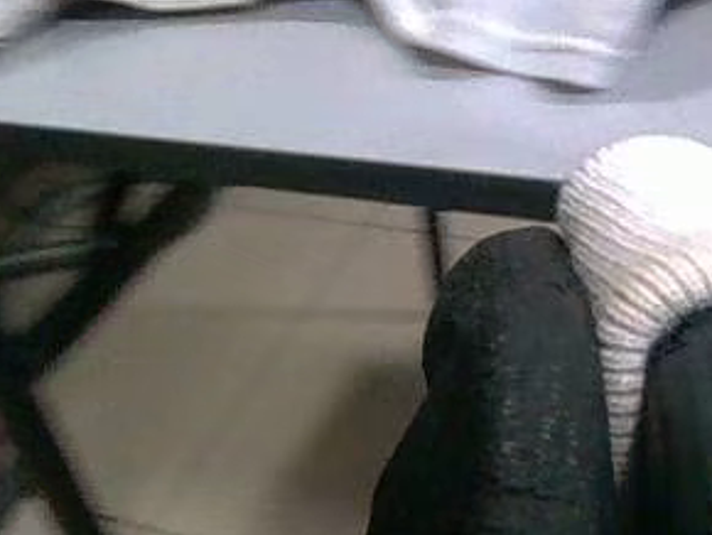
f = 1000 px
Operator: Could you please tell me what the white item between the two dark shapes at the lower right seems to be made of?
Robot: It seems to be made of soft fabric.
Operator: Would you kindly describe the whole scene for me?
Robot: A grey tabletop with a dark edge crosses the upper part of the view, with pale items lying along the top. Two dark shapes, probably the gripper's jaws, rise from the lower right with a white item between them. Below the table there are dark supports and a beige floor.
Operator: How far is the spot at (x=661, y=209) from where the picture was taken in millimetres? Number only.
Robot: 78
Operator: How far back from the lens is the white garment located at (x=686, y=261) in millimetres? Number only.
Robot: 72
Operator: Which is at a greater distance from the camera, the spot at (x=693, y=474) or the spot at (x=430, y=177)?
Robot: spot at (x=430, y=177)
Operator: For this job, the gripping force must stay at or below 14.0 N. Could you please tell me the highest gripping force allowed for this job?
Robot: 14.0 N
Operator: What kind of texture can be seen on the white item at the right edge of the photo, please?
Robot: Ribbed, with raised lines
